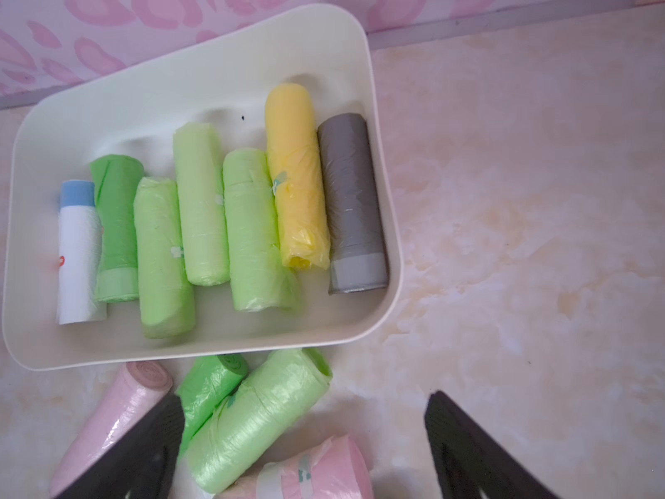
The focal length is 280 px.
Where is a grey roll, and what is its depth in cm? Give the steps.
Position in the image: (353, 202)
Endpoints: (346, 113), (359, 291)
Size in the image = sqrt((359 - 346)^2 + (291 - 113)^2) = 178 px
Physical size ≈ 14.6 cm
Distance from the camera = focal length * physical size / size in the image = 280 * 14.6 / 178 = 23.0 cm
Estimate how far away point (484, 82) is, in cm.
26.8
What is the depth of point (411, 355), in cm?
24.9
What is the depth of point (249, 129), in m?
0.317
